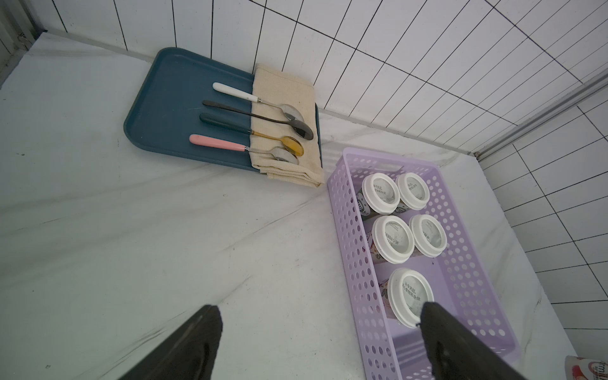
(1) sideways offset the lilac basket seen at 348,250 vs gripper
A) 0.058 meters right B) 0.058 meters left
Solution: A
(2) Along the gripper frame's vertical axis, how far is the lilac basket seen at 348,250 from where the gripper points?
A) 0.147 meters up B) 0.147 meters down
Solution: B
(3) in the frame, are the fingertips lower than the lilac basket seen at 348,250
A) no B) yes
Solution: B
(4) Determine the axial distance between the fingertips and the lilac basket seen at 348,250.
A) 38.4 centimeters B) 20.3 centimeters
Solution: B
